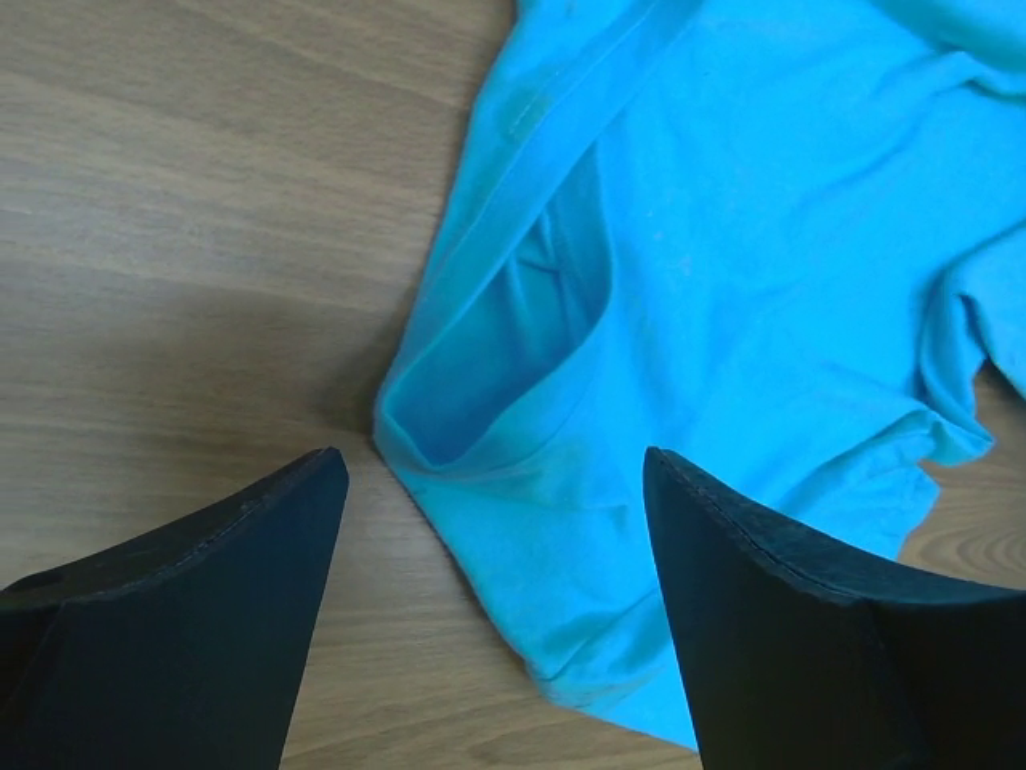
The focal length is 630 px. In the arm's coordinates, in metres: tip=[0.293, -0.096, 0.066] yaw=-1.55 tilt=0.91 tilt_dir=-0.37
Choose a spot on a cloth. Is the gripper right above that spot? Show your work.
Cloth: at (731, 241)
Where the gripper would land: (462, 450)
Offset right in the image ≈ 0.120 m
Offset up in the image ≈ 0.068 m
Image right, in the arm's axes = (cos(yaw), sin(yaw)) = (cos(-1.55), sin(-1.55)) = (0.021, -1.000)
Image up, in the arm's axes = (-sin(yaw), cos(yaw)) = (1.000, 0.021)
Move = offset right × image right + offset up × image up = 0.120 × (0.021, -1.000) + 0.068 × (1.000, 0.021) = (0.071, -0.119) m
New position = tip + move = (0.293, -0.096) + (0.071, -0.119) = (0.364, -0.215) m
Length of the move = √(0.071² + (-0.119)²) = 0.139 m
Lined up (within 0.02 m)? 0.139 ≥ 0.02, so no
